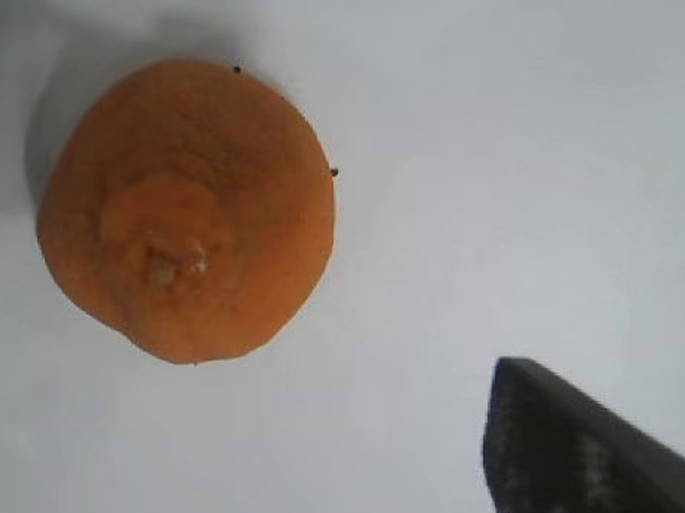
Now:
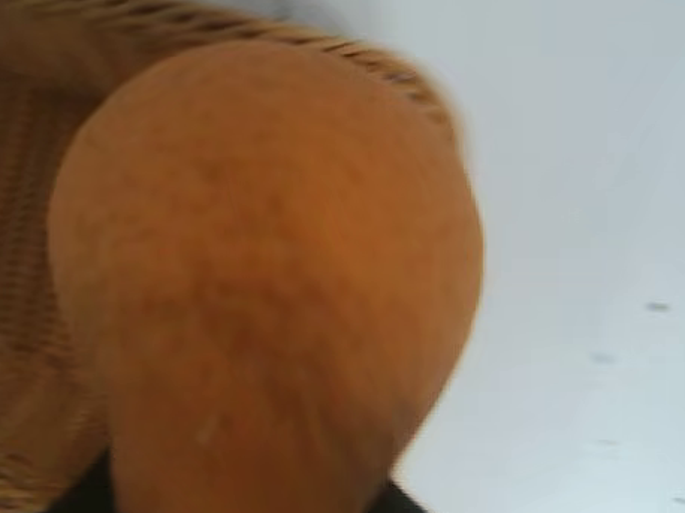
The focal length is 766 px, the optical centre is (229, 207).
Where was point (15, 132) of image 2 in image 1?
out of view
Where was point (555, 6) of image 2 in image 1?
out of view
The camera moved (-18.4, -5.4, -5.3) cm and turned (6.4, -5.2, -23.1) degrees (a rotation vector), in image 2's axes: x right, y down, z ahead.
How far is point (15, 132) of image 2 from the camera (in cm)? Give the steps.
Match in image 1: out of view, so can't triangulate
Depth by eye ≈ 34.2 cm
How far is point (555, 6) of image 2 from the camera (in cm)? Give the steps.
Match in image 1: out of view, so can't triangulate
Depth by eye ≈ 32.2 cm
